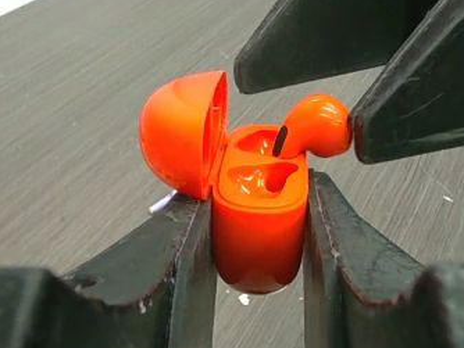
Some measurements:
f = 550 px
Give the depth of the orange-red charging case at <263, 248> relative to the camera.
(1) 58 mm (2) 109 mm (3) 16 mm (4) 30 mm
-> 2
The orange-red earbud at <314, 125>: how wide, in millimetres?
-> 16 mm
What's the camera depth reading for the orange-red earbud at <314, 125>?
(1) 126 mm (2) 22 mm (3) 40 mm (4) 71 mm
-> 1
